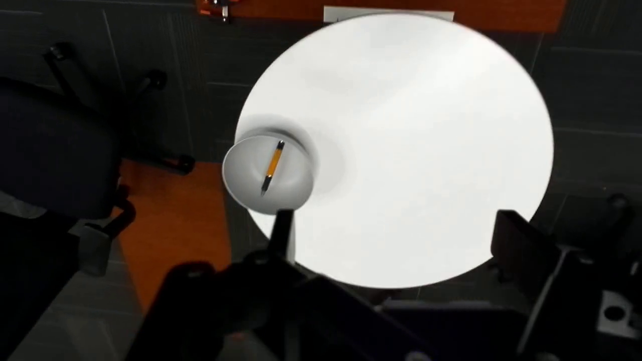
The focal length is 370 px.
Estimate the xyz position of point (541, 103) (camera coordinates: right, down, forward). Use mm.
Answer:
(366, -131, 621)

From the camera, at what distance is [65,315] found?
7.825 ft

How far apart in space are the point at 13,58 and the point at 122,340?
6.080 ft

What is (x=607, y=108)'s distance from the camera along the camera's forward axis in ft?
4.549

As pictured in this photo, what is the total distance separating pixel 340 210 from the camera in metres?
0.780

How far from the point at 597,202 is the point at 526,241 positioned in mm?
1808

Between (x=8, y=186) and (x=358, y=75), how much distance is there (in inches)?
51.20

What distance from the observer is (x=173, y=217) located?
1861 mm

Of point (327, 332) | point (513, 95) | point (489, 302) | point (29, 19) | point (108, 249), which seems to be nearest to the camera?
point (327, 332)

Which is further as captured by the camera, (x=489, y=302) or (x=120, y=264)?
(x=120, y=264)

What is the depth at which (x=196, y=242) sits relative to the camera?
1.934m

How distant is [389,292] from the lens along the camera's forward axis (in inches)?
75.79

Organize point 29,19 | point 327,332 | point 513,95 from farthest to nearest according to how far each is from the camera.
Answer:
point 29,19 → point 513,95 → point 327,332

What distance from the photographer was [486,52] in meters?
0.591

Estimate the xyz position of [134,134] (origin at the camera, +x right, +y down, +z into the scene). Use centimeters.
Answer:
(-83.2, -20.5, 161.7)

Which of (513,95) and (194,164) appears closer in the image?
(513,95)

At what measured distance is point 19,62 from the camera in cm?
149.4

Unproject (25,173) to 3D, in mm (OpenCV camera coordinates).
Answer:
(-979, -25, 1210)

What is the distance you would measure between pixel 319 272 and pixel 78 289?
2070mm

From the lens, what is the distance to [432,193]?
2.405 ft

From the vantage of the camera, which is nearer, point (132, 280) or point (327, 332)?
point (327, 332)

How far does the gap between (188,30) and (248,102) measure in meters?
0.861

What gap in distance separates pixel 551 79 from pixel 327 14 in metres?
0.859
